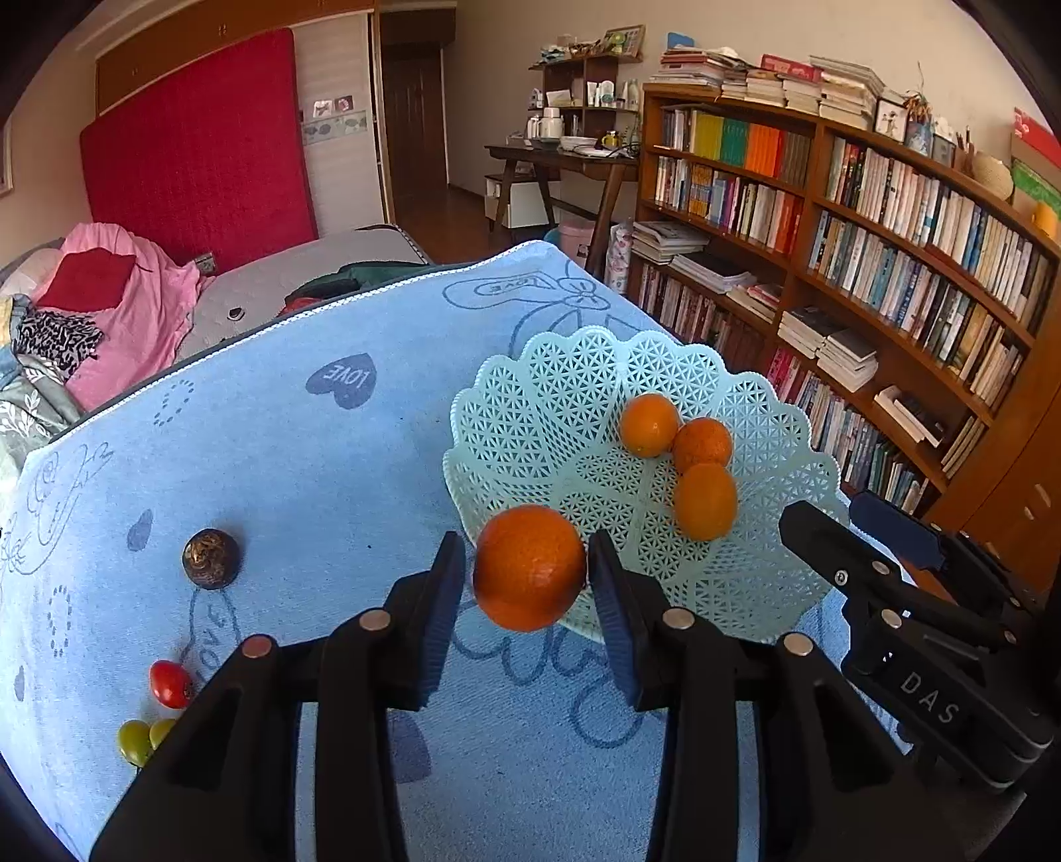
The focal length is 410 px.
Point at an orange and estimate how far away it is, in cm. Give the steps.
Position in the image: (529, 567)
Endpoints: (475, 564), (586, 573)
Apparent span = sqrt((586 - 475)^2 + (573 - 564)^2) = 111 px
Physical span: about 3.0 cm
Distance = focal length * physical span / apparent span = 410 * 3.0 / 111 = 11.1 cm
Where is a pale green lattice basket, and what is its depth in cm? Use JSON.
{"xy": [531, 398], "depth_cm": 25.2}
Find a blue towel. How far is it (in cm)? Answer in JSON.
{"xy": [299, 465], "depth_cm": 25.3}
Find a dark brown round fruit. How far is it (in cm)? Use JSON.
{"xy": [211, 559], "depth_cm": 17.9}
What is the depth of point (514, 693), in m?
0.163
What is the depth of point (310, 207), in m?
2.250
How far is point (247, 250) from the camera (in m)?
2.127
